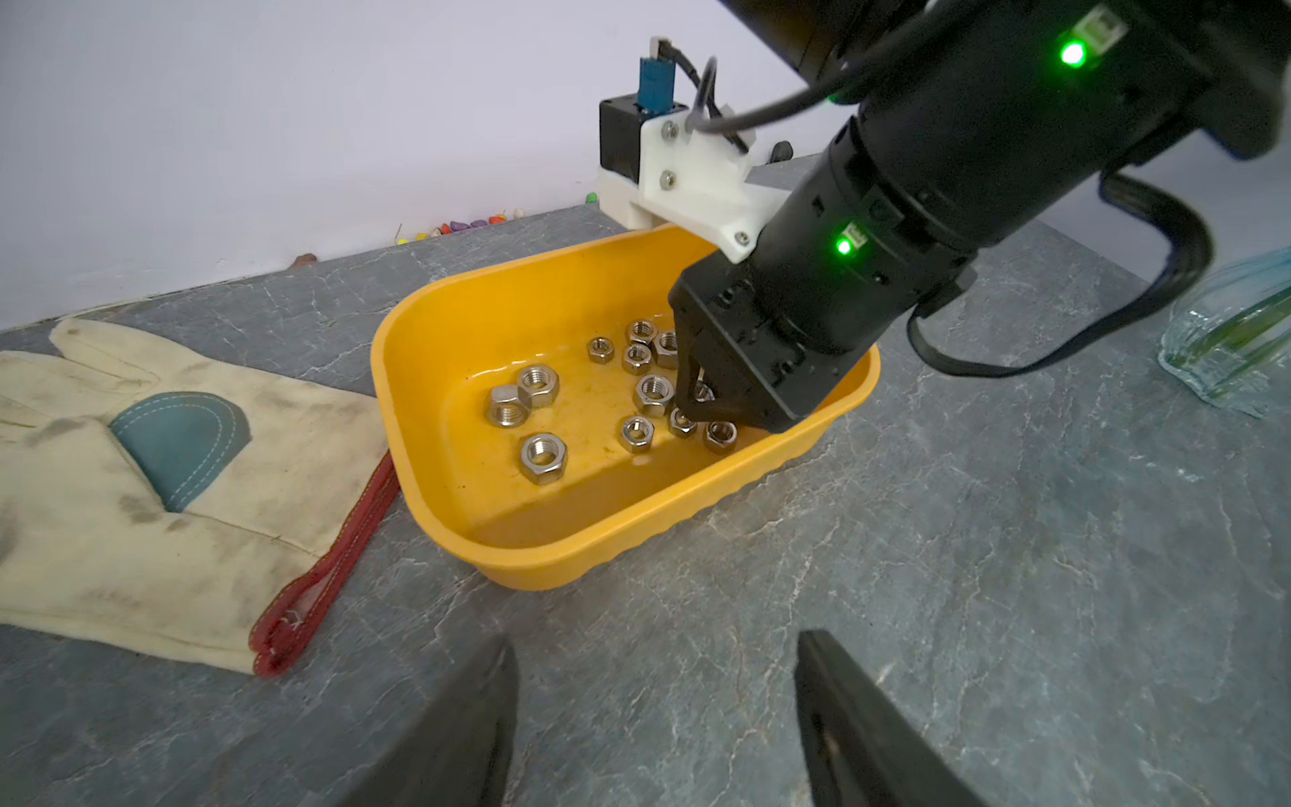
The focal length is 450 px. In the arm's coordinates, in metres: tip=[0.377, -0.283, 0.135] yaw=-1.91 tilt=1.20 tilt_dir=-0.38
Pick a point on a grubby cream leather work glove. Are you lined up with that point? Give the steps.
Grubby cream leather work glove: at (174, 488)
Going straight down, the gripper lands at: (622, 741)
Gap right in the picture ≈ -0.222 m
Gap up in the picture ≈ 0.092 m
Picture right, in the arm's axes = (cos(yaw), sin(yaw)) = (cos(-1.91), sin(-1.91)) = (-0.333, -0.943)
Picture up, in the arm's axes = (-sin(yaw), cos(yaw)) = (0.943, -0.333)
Move = gap right * picture right + gap up * picture up = -0.222 * (-0.333, -0.943) + 0.092 * (0.943, -0.333) = (0.161, 0.179) m
New position = tip + move = (0.377, -0.283) + (0.161, 0.179) = (0.538, -0.104) m
Length of the move = sqrt(0.161^2 + 0.179^2) = 0.241 m
Lined up (within 0.02 m)? 0.241 >= 0.02, so no
